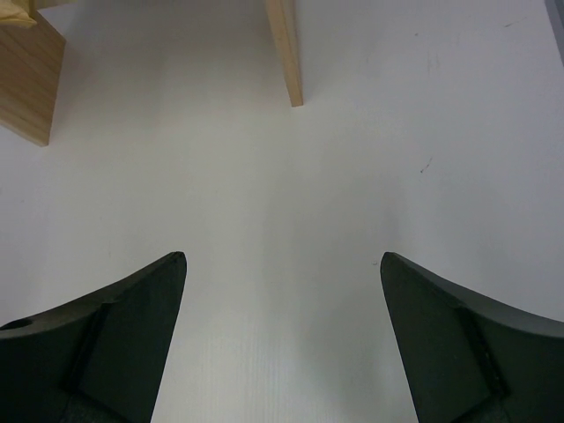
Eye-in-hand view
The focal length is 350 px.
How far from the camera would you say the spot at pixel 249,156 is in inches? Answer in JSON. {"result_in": 17.6}
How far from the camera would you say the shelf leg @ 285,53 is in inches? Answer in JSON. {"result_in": 14.3}
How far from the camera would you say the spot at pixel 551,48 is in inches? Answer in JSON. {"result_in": 16.6}
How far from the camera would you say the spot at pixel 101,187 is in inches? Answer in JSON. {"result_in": 18.6}
